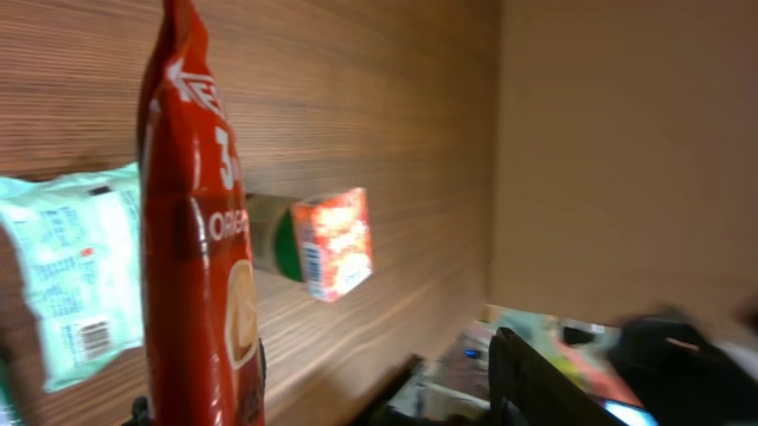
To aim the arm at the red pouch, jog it 2.8 centimetres left and 3.5 centimetres up.
